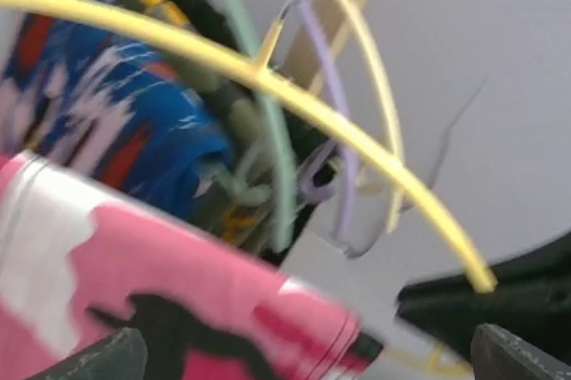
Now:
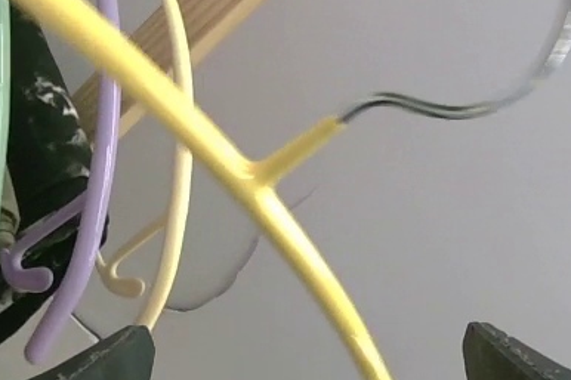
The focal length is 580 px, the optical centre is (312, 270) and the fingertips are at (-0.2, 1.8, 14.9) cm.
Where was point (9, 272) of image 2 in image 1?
[302, 194]
